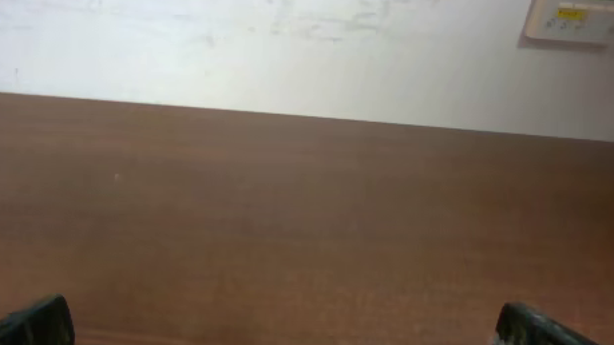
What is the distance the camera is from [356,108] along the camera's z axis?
24.79 inches

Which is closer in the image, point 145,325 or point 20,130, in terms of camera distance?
point 145,325

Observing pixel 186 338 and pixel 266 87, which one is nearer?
pixel 186 338

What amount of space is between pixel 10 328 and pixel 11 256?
0.321 metres

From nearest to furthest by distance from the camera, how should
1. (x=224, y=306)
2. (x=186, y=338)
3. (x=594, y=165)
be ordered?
(x=186, y=338)
(x=224, y=306)
(x=594, y=165)

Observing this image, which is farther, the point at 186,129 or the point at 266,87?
the point at 266,87

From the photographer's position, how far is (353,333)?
309mm

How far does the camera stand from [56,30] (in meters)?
0.554

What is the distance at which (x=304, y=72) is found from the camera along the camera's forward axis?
0.600 meters

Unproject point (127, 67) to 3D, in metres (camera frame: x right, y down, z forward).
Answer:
(-0.247, -0.145, 0.585)

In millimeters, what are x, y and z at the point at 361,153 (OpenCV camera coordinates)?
(69, -25, 552)

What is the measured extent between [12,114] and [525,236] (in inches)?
24.55

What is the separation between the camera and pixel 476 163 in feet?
1.838

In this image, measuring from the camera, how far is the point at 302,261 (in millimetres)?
367

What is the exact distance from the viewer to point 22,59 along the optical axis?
1.872 ft

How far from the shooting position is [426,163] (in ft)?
1.788

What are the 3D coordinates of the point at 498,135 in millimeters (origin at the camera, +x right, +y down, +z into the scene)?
(279, -54, 646)

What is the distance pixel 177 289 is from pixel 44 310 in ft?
0.831

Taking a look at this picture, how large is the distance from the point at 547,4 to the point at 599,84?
0.508 feet

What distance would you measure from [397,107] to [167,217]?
0.375 meters

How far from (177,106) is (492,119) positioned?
46.1cm

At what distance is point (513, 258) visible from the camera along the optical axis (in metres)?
0.403

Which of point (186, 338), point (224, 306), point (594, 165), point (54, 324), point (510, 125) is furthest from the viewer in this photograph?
point (510, 125)
